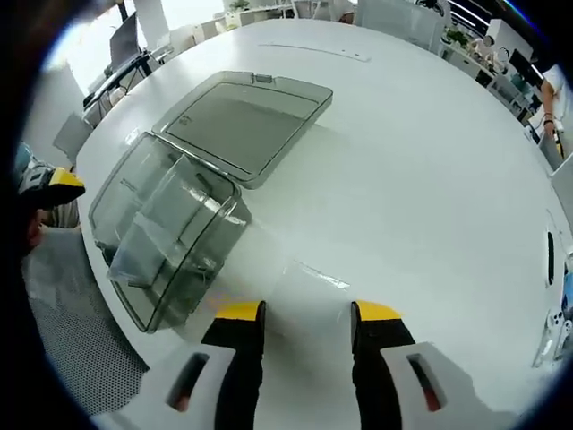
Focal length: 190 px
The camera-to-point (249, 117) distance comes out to 6 inches.
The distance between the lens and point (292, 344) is 4 inches.
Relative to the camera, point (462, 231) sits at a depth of 5 inches.
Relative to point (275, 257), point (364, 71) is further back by 5 inches.
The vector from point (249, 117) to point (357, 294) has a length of 7 inches.
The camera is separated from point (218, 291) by 5 inches.
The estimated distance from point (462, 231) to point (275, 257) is 7 inches.
